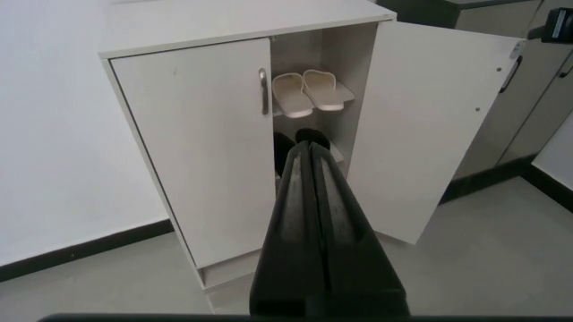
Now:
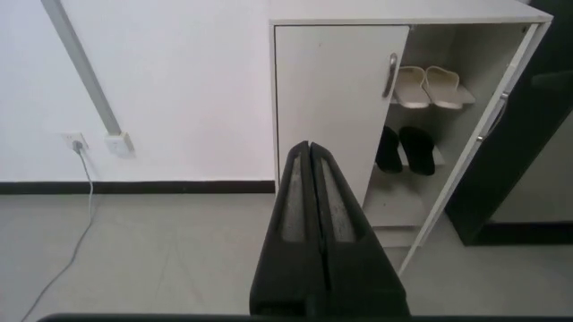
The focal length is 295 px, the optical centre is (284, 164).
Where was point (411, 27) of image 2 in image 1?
[271, 38]
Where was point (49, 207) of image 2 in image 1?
out of view
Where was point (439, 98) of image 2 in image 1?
[321, 102]
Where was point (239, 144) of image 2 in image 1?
[127, 187]
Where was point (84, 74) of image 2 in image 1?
out of view
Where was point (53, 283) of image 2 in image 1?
out of view
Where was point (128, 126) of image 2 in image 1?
out of view
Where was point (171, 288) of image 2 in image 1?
out of view
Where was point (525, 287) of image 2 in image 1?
[435, 249]
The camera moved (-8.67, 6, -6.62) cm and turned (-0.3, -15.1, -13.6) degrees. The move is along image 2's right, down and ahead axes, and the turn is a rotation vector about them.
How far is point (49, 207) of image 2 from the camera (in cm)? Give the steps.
Match in image 1: out of view, so can't triangulate
Depth ~ 133.4 cm
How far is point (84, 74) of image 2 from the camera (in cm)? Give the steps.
Match in image 1: out of view, so can't triangulate
Depth ~ 98.0 cm
